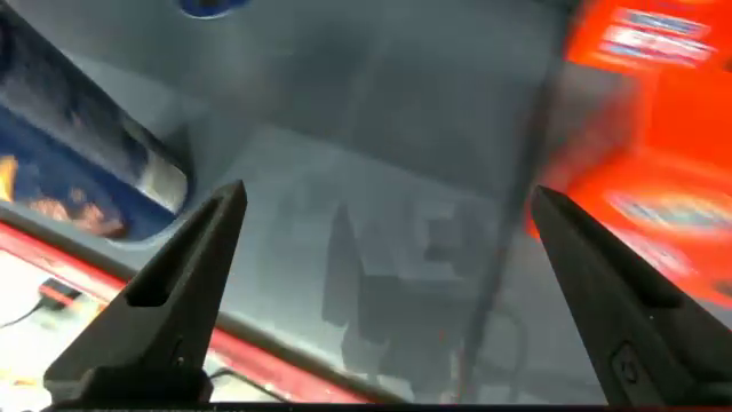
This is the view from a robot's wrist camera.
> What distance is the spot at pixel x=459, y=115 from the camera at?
Around 26.8 cm.
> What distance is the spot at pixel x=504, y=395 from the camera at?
Around 19.3 cm.
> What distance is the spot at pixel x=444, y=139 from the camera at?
Around 26.0 cm.
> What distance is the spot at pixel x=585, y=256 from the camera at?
Around 9.5 cm.
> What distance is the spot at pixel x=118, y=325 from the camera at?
Around 7.2 cm.
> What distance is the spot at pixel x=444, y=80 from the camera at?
Around 28.1 cm.
